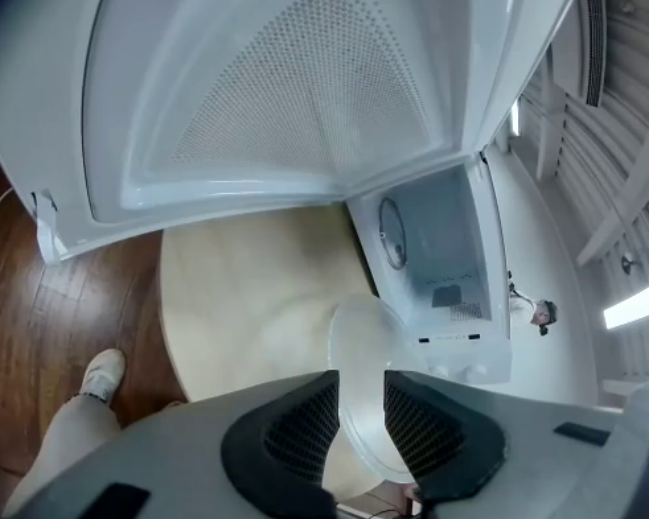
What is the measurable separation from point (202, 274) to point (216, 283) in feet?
0.048

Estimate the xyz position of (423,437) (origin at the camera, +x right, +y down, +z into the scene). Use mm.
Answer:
(40, 79, 61)

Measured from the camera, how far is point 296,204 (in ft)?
0.849

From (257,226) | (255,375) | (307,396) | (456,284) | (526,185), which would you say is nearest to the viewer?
(307,396)

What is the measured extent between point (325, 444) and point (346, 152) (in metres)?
0.228

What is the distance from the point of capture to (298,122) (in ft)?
0.388

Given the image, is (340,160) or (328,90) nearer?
(328,90)

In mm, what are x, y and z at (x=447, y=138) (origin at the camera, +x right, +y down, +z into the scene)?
(123, -133, 170)

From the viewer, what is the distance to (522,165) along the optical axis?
95.64 inches

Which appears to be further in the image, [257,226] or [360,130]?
[257,226]

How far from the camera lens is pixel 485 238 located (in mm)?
248

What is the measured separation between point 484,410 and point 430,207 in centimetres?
54.9

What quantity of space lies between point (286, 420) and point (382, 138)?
0.212 meters

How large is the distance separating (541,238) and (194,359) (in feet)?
12.517

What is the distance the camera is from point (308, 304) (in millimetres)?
263

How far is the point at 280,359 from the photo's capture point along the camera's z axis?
0.690 feet

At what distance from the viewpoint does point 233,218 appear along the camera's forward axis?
206mm

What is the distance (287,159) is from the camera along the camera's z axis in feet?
0.529

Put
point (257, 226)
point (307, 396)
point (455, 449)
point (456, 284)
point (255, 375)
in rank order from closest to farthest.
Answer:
point (455, 449)
point (307, 396)
point (255, 375)
point (257, 226)
point (456, 284)

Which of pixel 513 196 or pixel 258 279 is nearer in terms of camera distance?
pixel 258 279

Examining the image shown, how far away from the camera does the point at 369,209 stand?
0.374 meters

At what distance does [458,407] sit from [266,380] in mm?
190

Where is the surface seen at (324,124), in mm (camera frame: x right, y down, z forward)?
(-3, -95, 129)
